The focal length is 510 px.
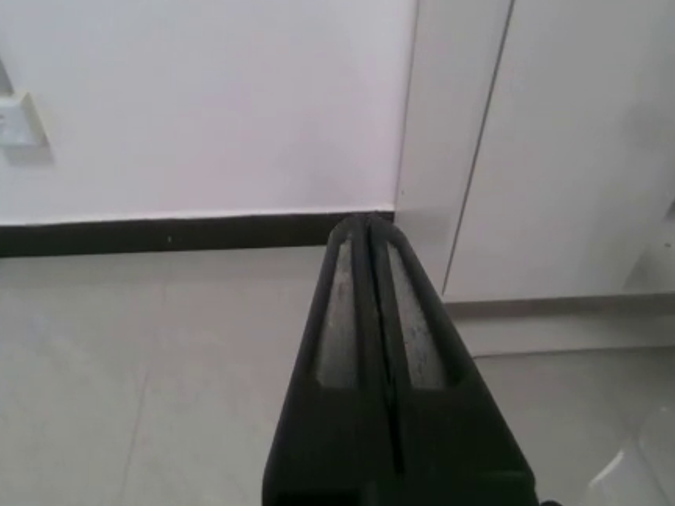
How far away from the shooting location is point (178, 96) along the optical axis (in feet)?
2.379

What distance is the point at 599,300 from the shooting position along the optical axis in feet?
2.638

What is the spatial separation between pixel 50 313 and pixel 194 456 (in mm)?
359

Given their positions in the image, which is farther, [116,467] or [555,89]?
[116,467]

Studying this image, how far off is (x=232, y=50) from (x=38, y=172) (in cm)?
37.0

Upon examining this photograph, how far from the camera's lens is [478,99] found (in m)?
0.475

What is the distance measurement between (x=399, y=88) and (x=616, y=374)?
0.530 metres

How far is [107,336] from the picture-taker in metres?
0.789

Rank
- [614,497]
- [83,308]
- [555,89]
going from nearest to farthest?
[555,89]
[614,497]
[83,308]

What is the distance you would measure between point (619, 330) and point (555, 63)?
503 mm

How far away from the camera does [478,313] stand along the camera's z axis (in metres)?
0.785

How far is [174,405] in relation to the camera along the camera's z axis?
0.713 metres

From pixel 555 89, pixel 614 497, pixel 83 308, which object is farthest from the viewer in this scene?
pixel 83 308

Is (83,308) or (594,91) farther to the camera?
(83,308)

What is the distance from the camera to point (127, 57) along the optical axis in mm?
681

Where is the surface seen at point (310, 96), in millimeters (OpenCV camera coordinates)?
(-40, -227, 744)

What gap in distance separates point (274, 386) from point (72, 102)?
1.623 ft

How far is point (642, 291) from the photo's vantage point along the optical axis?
70.0 cm

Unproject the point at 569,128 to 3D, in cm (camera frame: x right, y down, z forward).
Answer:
(21.9, -11.8, 49.2)

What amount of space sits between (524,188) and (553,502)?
38.3cm

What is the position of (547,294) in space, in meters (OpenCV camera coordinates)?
(0.271, 0.053, 0.670)

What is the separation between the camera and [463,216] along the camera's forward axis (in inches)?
21.58

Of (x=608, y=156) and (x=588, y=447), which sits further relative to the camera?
(x=588, y=447)
